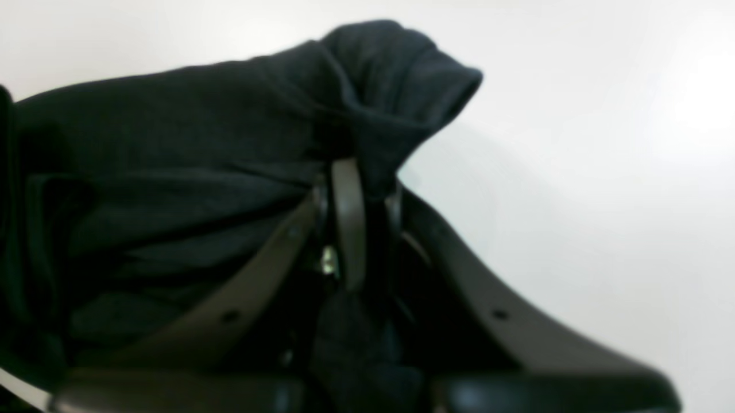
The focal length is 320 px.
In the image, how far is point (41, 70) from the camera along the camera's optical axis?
0.556 ft

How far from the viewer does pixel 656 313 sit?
0.398 ft

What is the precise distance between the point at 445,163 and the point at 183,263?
0.396 feet

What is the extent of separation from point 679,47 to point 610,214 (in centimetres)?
6.8

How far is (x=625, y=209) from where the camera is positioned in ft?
0.40

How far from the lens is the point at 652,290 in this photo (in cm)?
12.1

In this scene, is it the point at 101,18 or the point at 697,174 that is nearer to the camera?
the point at 697,174

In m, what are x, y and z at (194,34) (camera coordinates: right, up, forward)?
(-0.085, 0.085, 0.153)

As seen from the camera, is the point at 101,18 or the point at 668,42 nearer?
the point at 668,42

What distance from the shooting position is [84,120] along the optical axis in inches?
5.63

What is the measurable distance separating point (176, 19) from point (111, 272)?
0.12 metres

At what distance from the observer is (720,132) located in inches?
4.54

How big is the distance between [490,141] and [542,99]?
26 mm

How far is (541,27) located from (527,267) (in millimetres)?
97

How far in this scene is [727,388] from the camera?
0.385ft

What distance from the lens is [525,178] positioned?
12.8cm

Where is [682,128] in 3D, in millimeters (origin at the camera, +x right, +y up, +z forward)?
(119, 30, 118)

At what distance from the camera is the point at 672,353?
0.12 m

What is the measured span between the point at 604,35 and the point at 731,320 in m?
0.12

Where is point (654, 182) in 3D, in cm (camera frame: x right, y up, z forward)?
(11.0, 0.9, 12.0)

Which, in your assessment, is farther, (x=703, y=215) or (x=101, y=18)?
(x=101, y=18)
